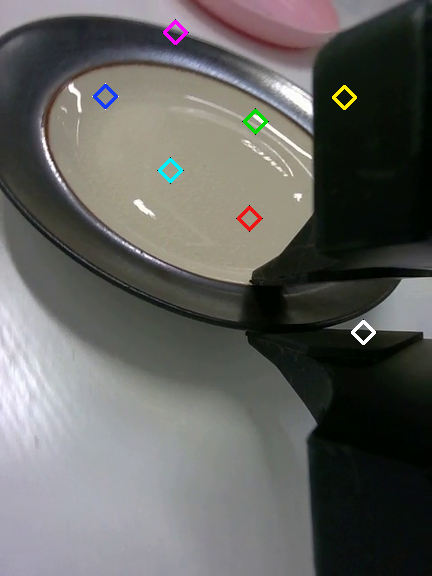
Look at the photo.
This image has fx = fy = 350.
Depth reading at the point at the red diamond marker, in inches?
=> roughly 7.5 in
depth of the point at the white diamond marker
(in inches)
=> roughly 5.2 in
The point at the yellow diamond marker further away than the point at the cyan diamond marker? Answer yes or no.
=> no
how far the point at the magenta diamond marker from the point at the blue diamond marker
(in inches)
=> roughly 3.4 in
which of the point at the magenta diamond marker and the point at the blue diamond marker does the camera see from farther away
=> the point at the magenta diamond marker
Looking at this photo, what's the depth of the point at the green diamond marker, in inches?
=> roughly 9.4 in
